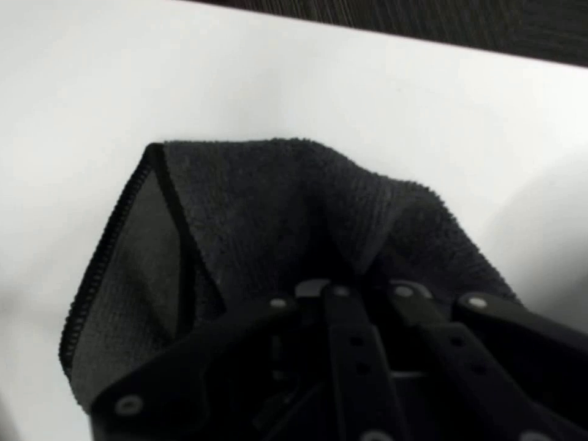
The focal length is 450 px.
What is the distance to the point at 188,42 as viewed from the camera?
7.20 inches

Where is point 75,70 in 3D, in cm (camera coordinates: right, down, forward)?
(-9.2, -6.4, 18.4)

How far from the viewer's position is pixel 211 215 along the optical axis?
15.4cm

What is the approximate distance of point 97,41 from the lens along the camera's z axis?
7.27 inches

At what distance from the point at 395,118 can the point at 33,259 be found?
6.16 inches

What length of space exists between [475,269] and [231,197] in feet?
0.279

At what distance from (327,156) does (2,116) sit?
140 mm

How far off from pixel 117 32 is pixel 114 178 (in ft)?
0.204

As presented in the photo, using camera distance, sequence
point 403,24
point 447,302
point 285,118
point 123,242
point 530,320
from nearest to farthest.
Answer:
point 530,320, point 447,302, point 123,242, point 285,118, point 403,24

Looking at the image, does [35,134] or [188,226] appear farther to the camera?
[35,134]

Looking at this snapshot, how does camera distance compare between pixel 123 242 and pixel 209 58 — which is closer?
pixel 123 242

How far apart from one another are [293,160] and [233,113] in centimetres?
4.0

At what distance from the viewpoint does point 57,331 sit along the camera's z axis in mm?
174

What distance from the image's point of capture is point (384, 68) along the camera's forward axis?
0.588 ft

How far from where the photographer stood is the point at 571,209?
0.176 meters

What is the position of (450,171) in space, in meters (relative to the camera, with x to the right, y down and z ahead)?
(0.060, -0.019, 0.178)

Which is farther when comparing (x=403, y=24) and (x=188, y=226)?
(x=403, y=24)

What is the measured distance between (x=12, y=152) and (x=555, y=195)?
21.7 cm

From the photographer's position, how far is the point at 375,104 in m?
0.179

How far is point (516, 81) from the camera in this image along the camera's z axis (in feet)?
0.583

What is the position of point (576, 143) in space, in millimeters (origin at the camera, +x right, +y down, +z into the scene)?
(105, -29, 177)

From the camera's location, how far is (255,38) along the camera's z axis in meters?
0.182

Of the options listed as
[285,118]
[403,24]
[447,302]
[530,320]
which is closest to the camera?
[530,320]
